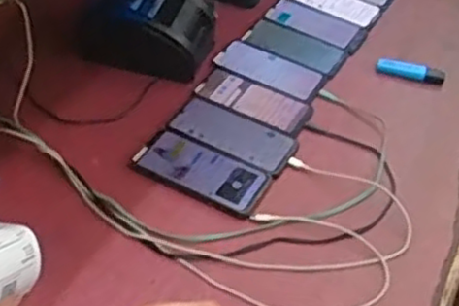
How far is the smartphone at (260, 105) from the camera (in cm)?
101.1
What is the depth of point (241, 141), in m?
0.949
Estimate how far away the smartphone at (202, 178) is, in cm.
89.6
